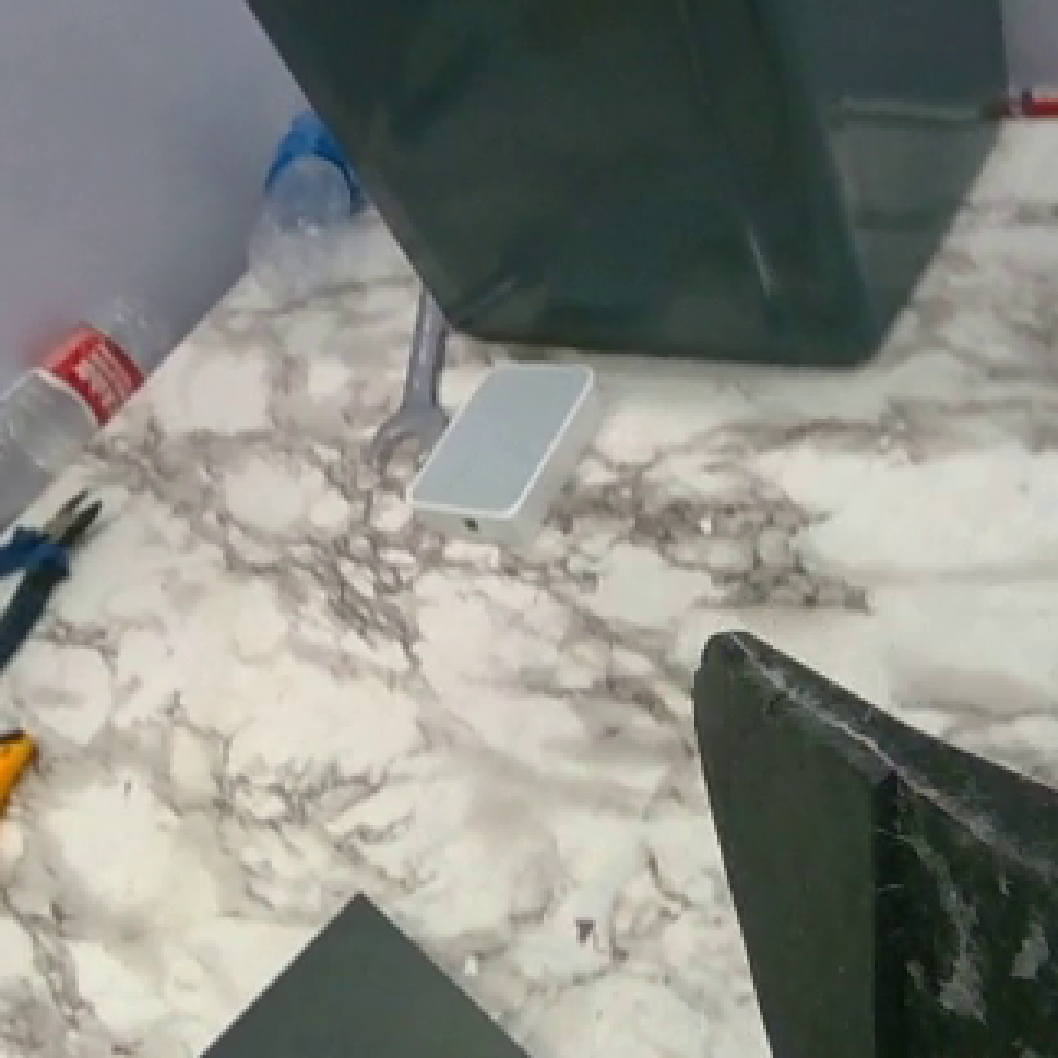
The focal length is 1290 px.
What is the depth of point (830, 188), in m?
0.528
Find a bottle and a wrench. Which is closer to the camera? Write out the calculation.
Bottle: pixel (50, 411), depth ~ 86.5 cm
Wrench: pixel (414, 424), depth ~ 72.4 cm
Depths: 72.4 < 86.5
Closer: wrench
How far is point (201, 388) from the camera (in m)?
0.864
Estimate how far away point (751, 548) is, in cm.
55.8
